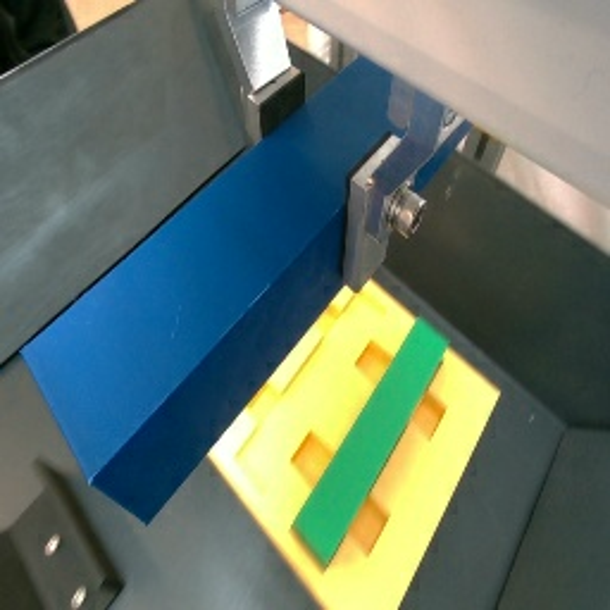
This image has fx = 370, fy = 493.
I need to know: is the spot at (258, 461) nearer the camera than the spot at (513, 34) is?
no
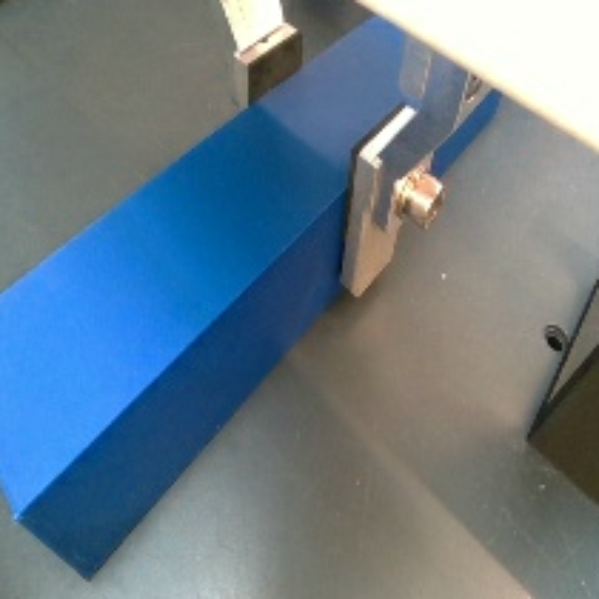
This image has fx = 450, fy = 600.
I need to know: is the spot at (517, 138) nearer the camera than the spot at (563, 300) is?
no
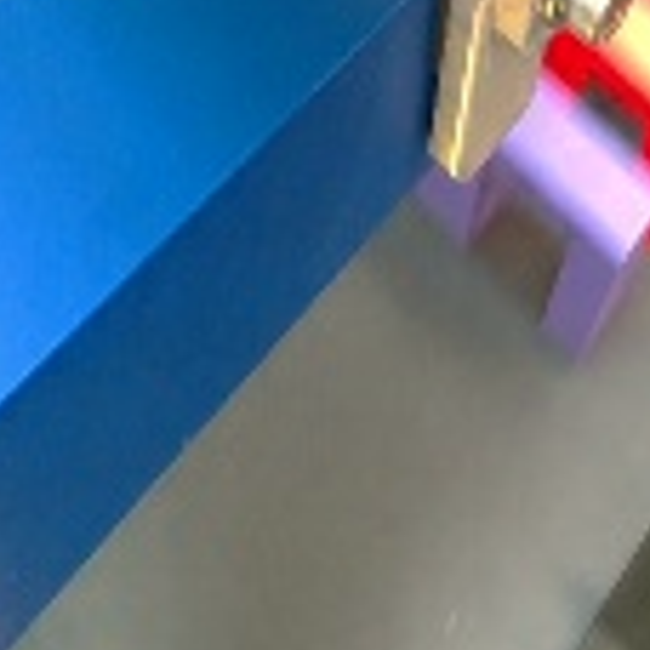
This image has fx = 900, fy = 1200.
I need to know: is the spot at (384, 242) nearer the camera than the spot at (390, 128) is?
no
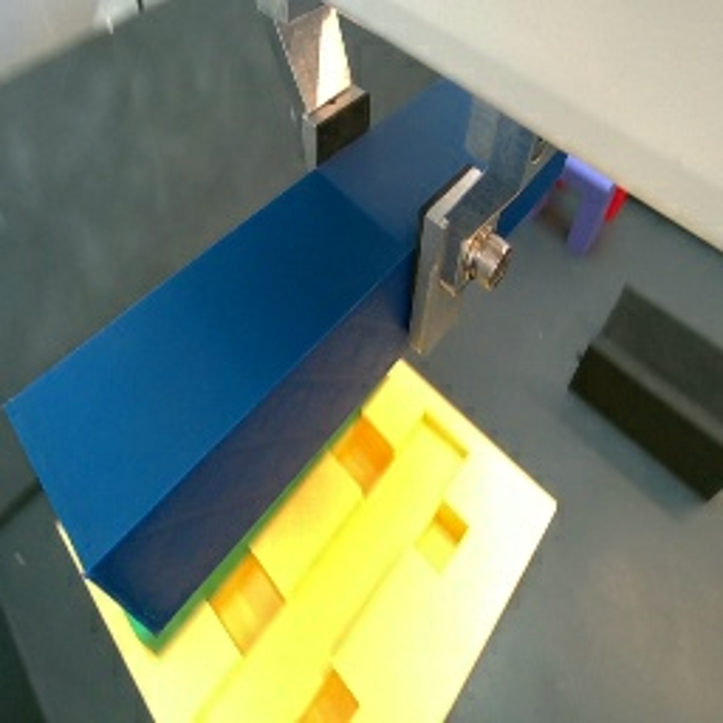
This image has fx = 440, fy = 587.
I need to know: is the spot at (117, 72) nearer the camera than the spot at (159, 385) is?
no
